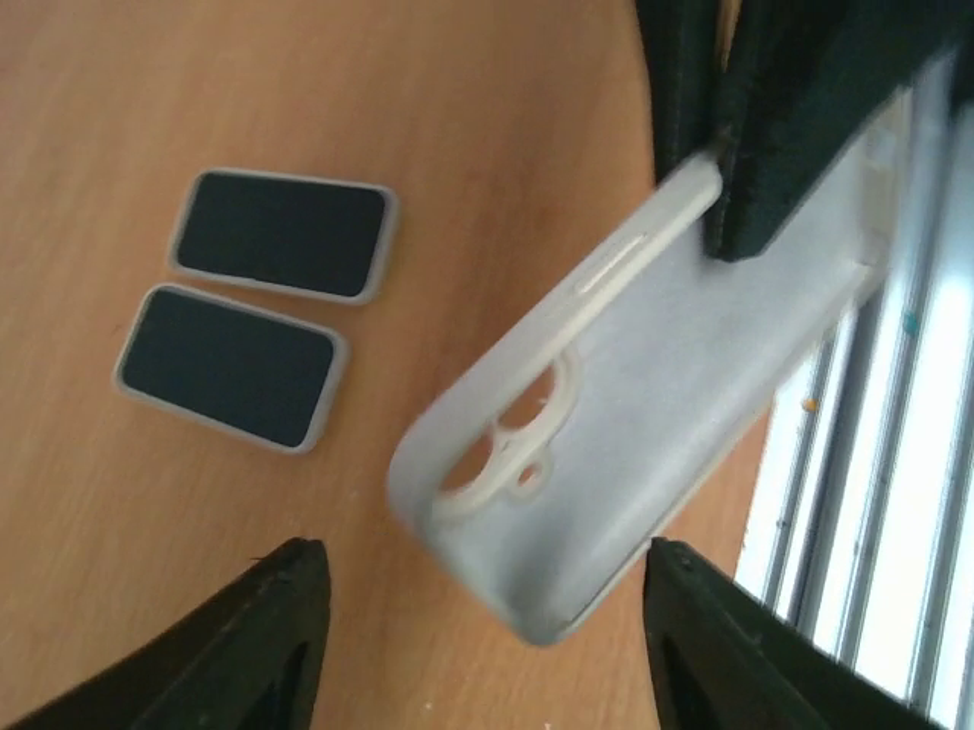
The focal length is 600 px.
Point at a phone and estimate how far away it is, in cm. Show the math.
Location: (241, 368)
Opposite edges: (210, 424), (251, 308)
Apparent span = sqrt((251 - 210)^2 + (424 - 308)^2) = 123 px
Physical span: about 7.4 cm
Depth = focal length * physical span / apparent span = 600 * 7.4 / 123 = 36.1 cm
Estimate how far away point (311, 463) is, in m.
0.346
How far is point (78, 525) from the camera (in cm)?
37.3
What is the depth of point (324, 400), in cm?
34.1
